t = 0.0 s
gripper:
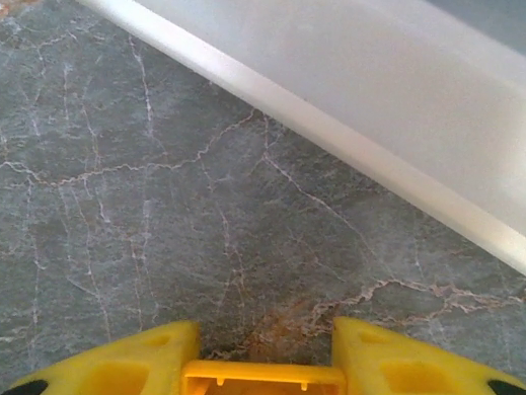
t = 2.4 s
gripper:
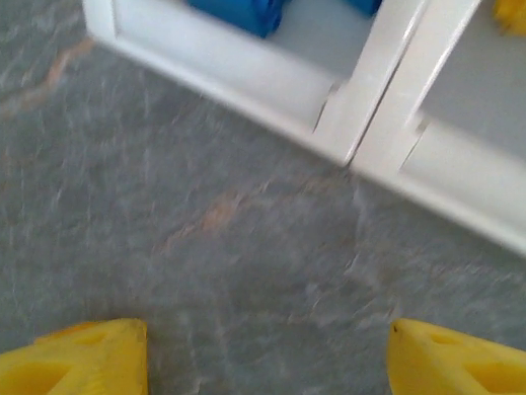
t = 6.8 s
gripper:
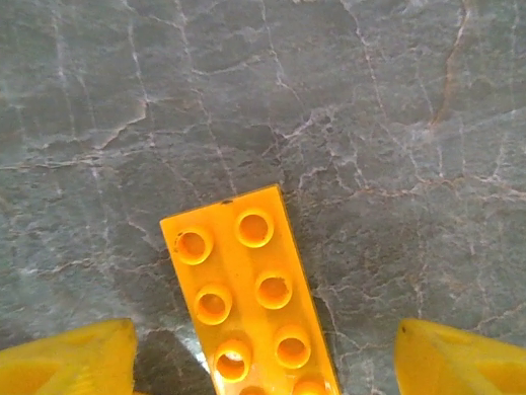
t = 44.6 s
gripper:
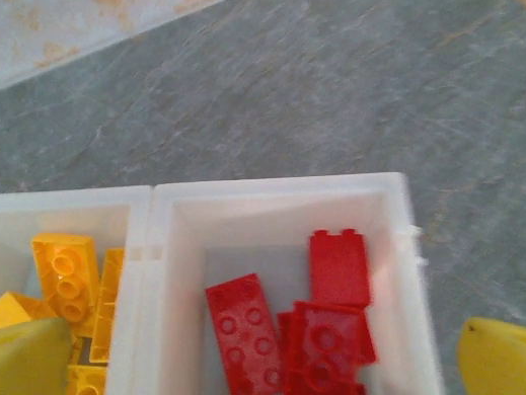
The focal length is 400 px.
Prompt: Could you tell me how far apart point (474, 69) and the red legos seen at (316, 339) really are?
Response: 24.5 cm

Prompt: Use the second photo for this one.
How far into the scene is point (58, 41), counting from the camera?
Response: 20.0 cm

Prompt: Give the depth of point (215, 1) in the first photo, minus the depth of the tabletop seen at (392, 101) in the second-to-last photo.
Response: -4.1 cm

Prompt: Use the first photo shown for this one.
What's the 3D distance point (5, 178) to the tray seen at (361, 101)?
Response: 9.6 cm

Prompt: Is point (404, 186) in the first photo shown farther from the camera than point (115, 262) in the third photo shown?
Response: No

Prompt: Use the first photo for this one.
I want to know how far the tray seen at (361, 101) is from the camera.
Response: 6.0 cm

